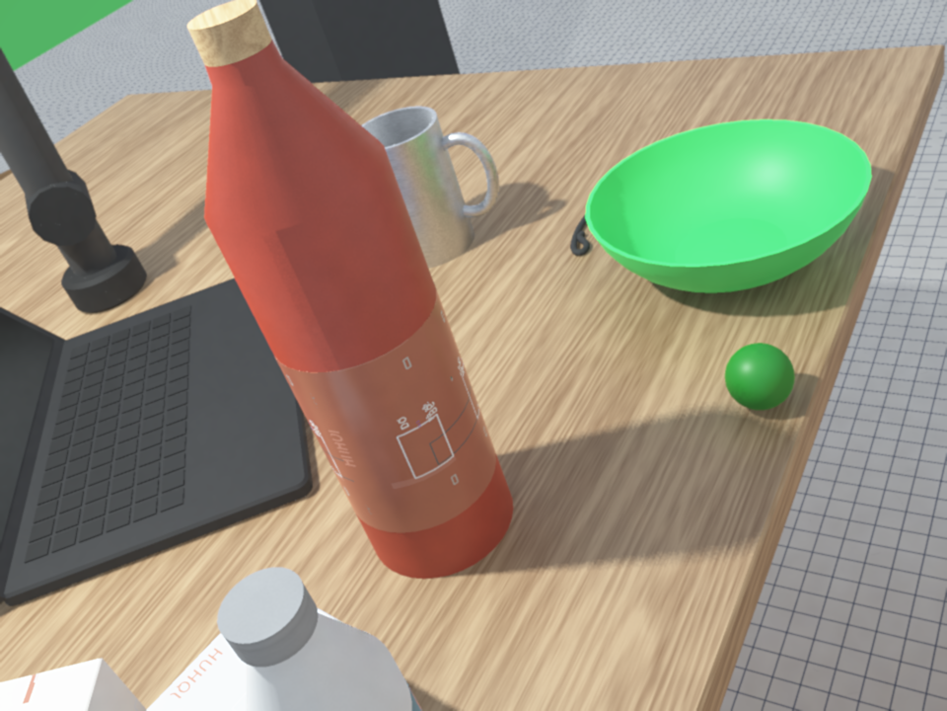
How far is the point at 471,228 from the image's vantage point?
81.5 cm

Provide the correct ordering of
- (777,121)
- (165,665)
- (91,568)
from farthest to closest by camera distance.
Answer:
(777,121) → (91,568) → (165,665)

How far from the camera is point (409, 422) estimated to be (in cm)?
46.9

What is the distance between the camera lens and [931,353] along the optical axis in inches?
62.54

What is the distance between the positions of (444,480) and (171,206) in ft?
2.278

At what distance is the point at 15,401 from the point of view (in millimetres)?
751

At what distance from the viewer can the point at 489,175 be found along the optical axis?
0.774 meters

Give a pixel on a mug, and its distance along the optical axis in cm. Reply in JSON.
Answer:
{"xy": [433, 180], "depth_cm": 76.2}

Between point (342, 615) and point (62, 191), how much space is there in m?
0.516

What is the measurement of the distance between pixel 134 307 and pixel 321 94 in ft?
1.810

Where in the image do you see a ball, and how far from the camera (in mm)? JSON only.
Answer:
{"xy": [760, 376], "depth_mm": 541}

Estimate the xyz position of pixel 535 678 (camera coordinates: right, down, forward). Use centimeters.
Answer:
(3.0, 15.9, 46.7)

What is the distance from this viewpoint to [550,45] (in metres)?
3.173

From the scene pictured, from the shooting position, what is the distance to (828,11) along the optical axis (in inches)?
109.24

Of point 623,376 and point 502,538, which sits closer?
point 502,538

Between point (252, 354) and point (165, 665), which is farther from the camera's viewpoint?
point (252, 354)

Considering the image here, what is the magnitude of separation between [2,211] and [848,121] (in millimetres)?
1002

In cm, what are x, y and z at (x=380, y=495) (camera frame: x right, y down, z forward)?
(-4.9, 7.3, 49.7)

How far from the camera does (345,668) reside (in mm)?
322
